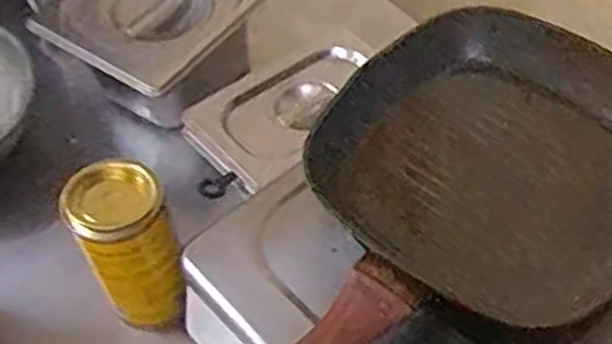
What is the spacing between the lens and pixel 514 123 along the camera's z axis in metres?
0.622

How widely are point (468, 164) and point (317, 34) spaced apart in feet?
1.333

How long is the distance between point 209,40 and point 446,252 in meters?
0.347

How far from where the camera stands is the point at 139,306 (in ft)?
2.293

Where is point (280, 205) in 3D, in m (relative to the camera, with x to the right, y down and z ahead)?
(-0.018, 0.026, 0.639)

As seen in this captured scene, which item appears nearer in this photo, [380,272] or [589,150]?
[380,272]

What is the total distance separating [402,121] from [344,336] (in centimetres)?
17.7

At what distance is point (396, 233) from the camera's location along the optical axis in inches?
22.61

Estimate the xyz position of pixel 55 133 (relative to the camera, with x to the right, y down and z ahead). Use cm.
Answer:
(-23.9, -3.5, 85.4)

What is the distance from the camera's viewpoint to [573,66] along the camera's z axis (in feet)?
2.094

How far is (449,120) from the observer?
62.0 cm

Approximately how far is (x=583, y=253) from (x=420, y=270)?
0.385 feet

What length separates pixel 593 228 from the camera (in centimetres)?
58.0

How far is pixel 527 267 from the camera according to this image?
572mm

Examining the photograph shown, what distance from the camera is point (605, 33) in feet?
3.527

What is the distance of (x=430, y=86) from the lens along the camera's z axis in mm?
632

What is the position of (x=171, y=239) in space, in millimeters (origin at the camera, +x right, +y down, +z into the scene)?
(-100, 52, 649)

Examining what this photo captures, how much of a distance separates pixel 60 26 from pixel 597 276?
54.5 cm

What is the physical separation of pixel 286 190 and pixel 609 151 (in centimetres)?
24.5
